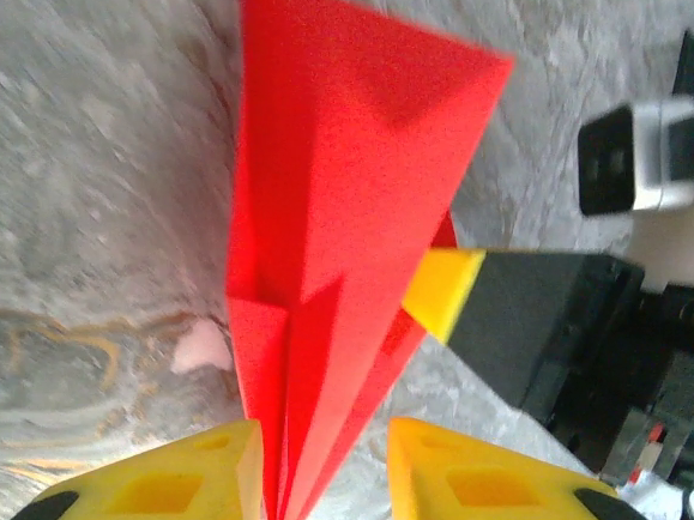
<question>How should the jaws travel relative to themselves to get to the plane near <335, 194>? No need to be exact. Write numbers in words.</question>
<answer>Three millimetres right, then thirty-four millimetres up, then fifty-five millimetres forward</answer>
